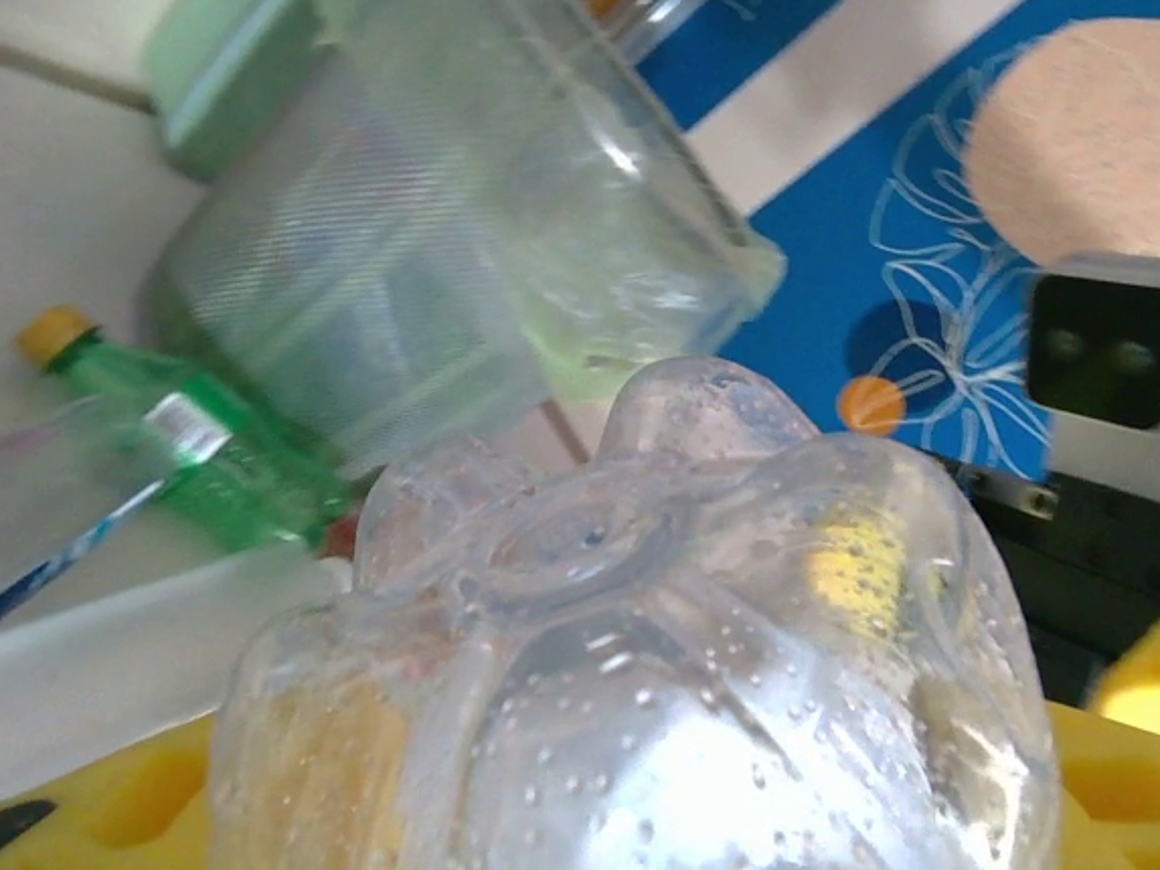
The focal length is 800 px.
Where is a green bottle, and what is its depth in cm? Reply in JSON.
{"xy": [245, 484], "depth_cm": 38.0}
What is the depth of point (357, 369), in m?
0.406
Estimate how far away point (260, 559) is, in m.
0.350
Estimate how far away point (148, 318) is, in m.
0.433
